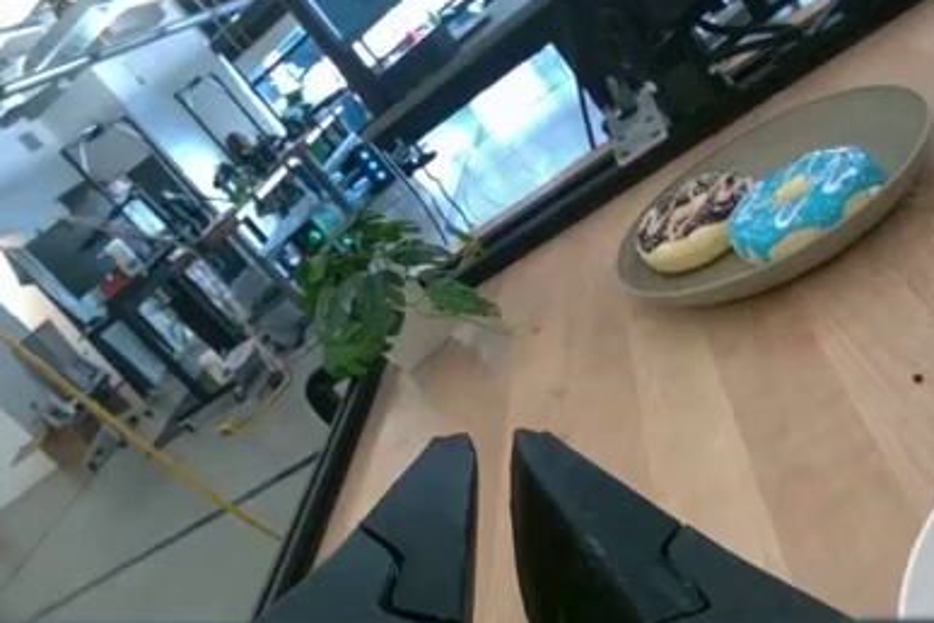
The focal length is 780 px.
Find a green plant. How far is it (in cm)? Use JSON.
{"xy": [375, 274], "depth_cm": 63.6}
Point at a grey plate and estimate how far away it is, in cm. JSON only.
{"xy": [874, 117], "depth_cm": 45.4}
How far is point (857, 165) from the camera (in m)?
0.396
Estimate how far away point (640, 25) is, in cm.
62.8
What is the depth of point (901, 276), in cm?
34.9
